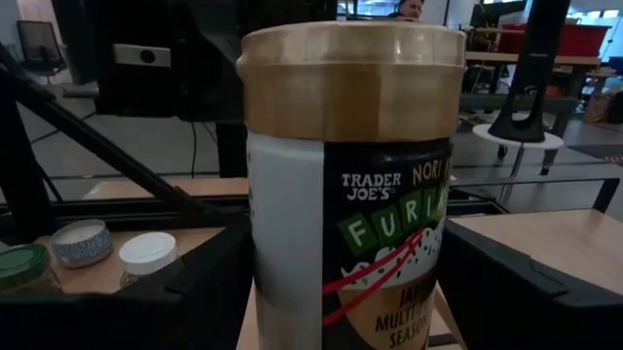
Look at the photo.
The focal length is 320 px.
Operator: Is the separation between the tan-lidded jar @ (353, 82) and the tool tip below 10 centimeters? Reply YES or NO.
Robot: YES.
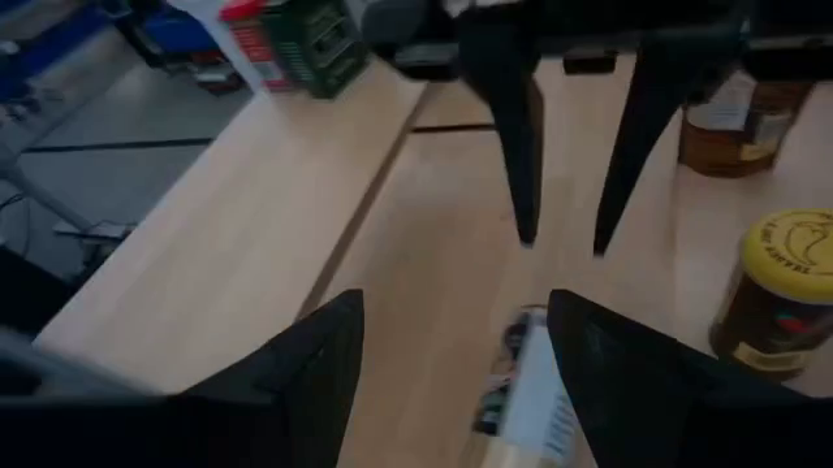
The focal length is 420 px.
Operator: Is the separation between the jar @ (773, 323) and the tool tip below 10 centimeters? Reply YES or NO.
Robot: NO.
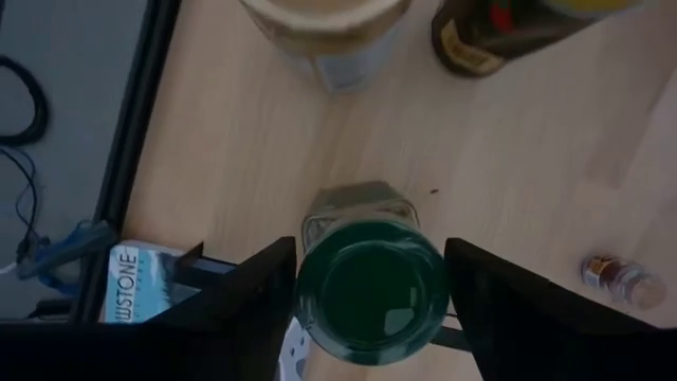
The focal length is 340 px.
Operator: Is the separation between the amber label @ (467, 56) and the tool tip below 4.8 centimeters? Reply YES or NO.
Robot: NO.
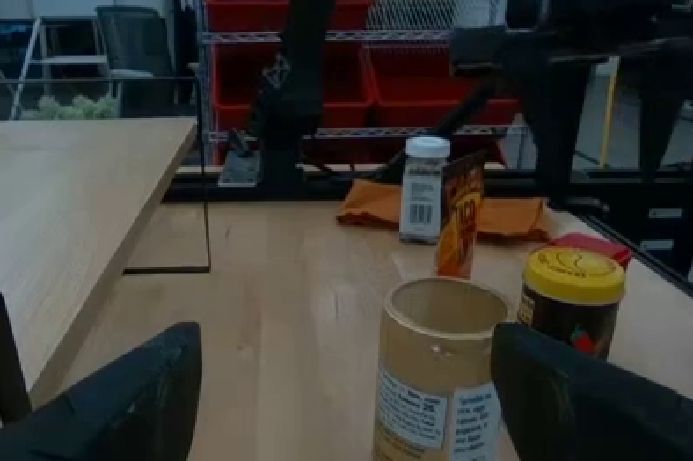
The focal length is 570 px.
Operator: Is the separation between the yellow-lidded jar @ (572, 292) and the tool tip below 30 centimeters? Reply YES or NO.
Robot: YES.
